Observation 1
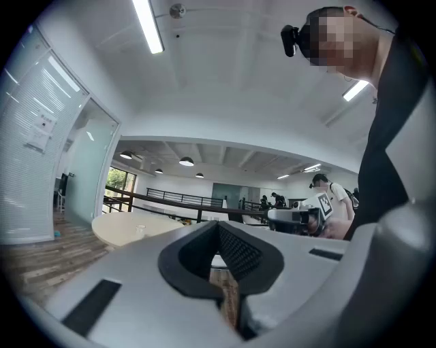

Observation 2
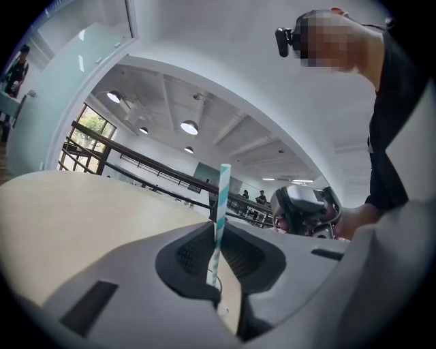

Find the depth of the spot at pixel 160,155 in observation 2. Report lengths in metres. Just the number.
5.73
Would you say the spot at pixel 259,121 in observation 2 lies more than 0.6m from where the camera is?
yes
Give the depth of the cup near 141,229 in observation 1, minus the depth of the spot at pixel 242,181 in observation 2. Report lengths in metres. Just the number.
-6.63
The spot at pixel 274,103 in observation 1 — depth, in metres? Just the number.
1.94
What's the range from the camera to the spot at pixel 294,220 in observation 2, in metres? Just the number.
0.11
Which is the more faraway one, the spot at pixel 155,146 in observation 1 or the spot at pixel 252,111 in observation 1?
spot at pixel 155,146 in observation 1
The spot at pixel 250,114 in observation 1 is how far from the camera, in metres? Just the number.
1.86
